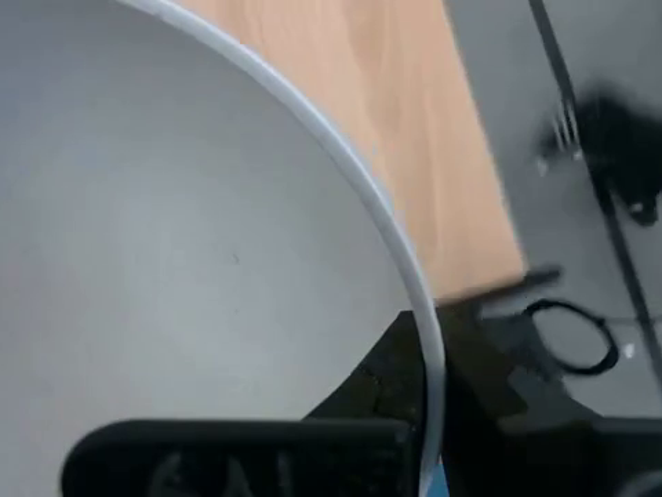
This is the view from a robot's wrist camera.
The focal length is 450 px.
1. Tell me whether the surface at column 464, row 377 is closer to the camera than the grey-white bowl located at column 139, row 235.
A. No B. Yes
B. Yes
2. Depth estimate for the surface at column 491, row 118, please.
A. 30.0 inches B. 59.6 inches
B. 59.6 inches
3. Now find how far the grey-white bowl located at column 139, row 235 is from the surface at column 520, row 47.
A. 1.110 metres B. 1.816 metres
B. 1.816 metres
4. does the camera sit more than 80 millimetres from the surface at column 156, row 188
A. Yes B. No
A. Yes
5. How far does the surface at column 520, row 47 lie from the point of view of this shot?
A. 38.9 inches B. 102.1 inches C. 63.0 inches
C. 63.0 inches
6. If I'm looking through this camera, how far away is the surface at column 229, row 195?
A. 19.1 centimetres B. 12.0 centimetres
B. 12.0 centimetres
